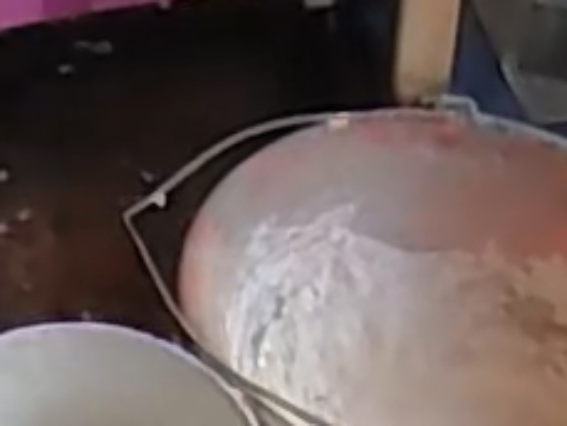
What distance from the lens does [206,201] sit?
746 mm

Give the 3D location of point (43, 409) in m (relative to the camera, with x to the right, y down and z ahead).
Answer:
(-0.108, 0.089, 0.635)

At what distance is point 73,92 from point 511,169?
0.347m

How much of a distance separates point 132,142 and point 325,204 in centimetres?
23.2

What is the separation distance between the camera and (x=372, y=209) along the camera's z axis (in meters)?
0.808

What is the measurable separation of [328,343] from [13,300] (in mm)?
223

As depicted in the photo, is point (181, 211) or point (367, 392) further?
point (367, 392)

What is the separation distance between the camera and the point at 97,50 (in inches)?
39.13

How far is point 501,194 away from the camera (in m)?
0.801

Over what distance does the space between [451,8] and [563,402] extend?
214 mm

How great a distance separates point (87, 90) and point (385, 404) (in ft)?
1.097

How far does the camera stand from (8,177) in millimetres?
980

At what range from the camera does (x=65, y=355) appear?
0.636 m

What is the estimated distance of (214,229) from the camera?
745mm

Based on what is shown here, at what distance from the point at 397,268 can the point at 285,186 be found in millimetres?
83

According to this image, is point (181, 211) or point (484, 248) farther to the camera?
point (484, 248)

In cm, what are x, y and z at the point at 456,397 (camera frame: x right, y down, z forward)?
(9.4, 10.1, 79.5)

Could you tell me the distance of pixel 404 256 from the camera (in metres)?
0.818

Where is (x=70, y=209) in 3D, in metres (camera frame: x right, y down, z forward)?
(-0.144, -0.003, 0.960)

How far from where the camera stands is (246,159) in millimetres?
769
